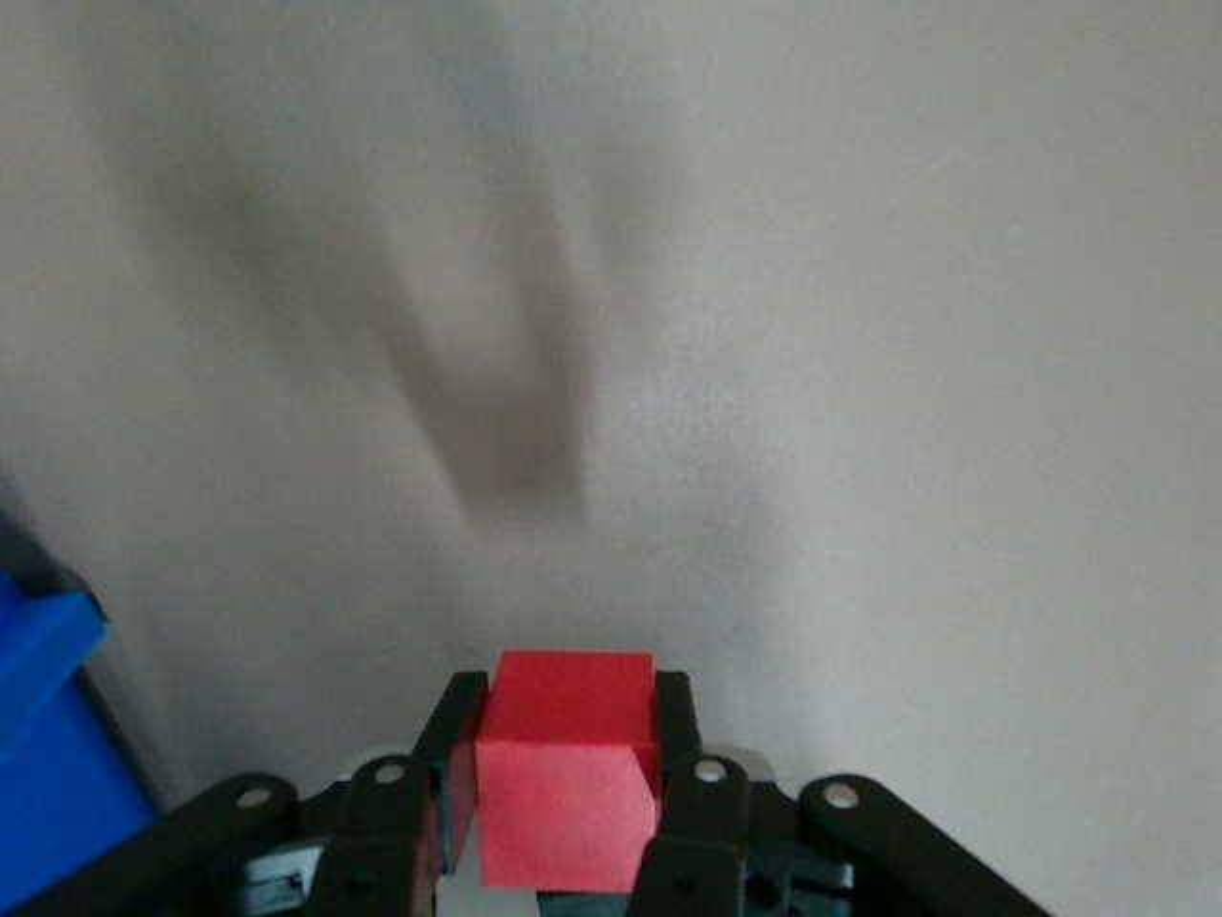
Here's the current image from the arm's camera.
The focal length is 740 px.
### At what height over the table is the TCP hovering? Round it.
8 centimeters

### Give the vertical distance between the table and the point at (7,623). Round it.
3 centimeters

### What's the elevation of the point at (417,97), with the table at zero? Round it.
0 centimeters

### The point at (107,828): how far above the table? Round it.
4 centimeters

